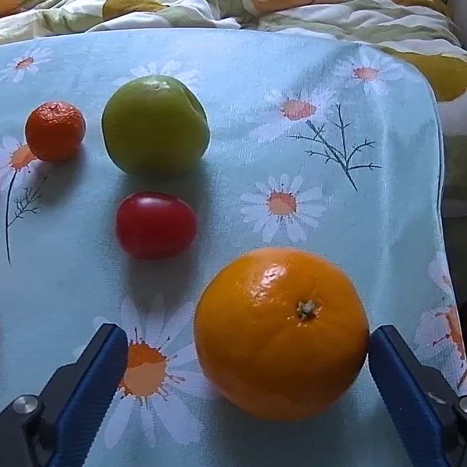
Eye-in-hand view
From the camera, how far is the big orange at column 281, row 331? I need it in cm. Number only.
9.7
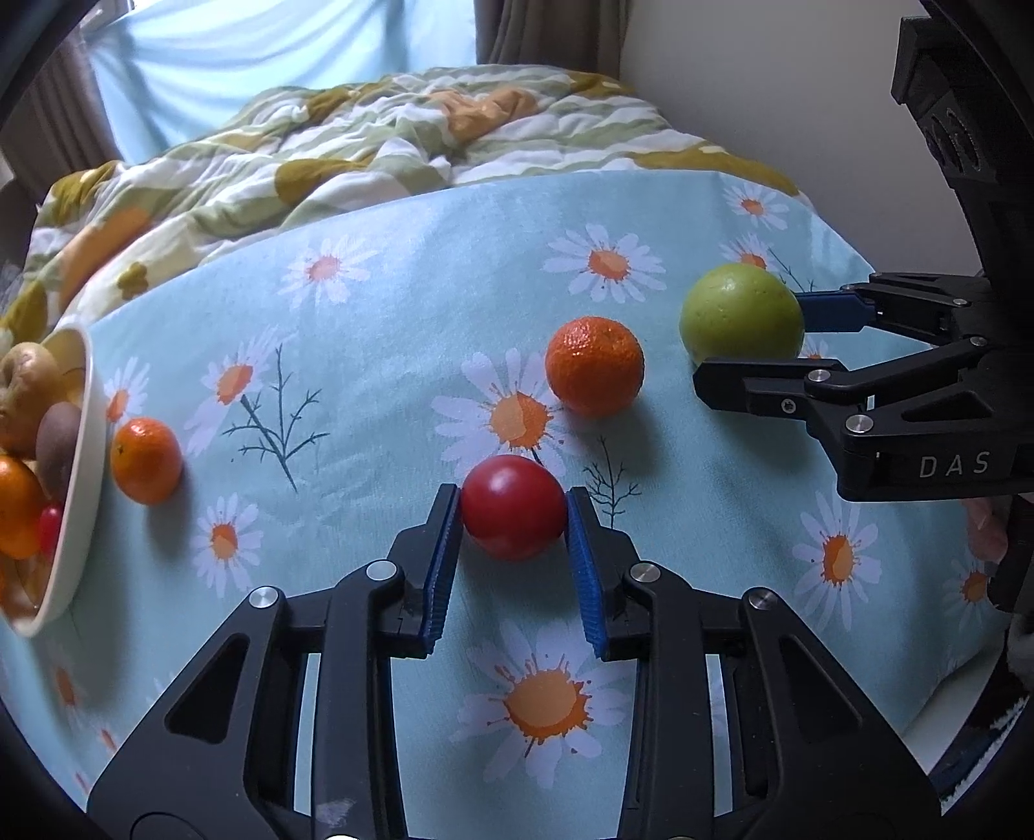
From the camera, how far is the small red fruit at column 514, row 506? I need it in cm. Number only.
10.9
